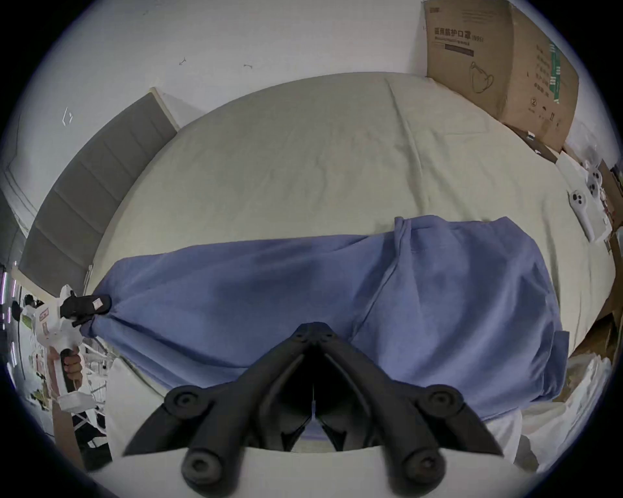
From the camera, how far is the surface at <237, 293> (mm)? 168
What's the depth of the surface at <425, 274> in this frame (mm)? 137
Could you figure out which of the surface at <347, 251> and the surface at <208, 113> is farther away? surface at <208, 113>
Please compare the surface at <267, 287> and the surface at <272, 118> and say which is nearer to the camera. surface at <267, 287>
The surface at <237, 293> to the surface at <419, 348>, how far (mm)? 167
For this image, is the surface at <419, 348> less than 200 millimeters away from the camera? Yep
